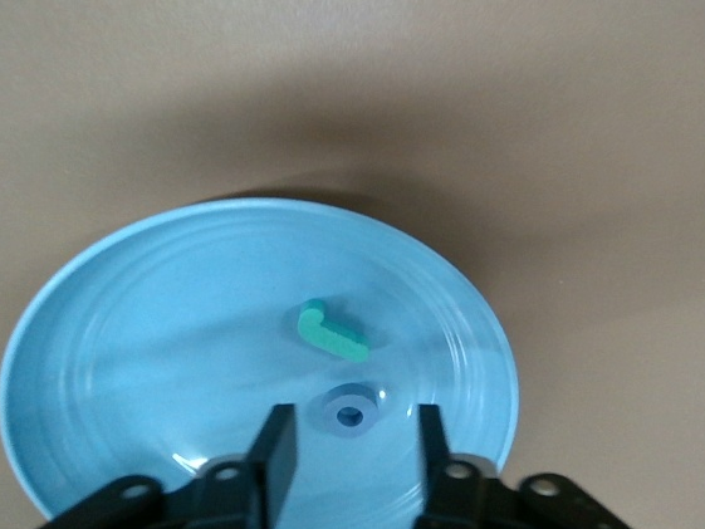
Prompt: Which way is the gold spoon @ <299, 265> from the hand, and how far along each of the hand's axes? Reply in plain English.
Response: I can't tell, because I don't see any gold spoon.

Prompt: fingertips to the blue plate @ <131, 317>, forward component along the approach axis only? Reply in plain English.
Response: 1.0 in.

